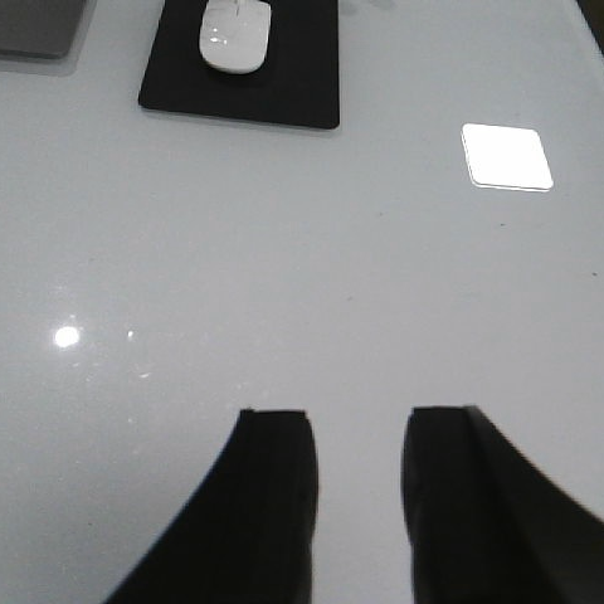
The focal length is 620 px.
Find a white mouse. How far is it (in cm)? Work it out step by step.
Position in the image: (234, 34)
Edges: (199, 37), (268, 37)
Apparent size = 268 - 199 = 69 px
Physical size ~ 5.9 cm
Depth = focal length * physical size / apparent size = 620 * 5.9 / 69 = 53.0 cm
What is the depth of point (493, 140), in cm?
54.6
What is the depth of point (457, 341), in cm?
41.7
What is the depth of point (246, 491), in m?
0.09
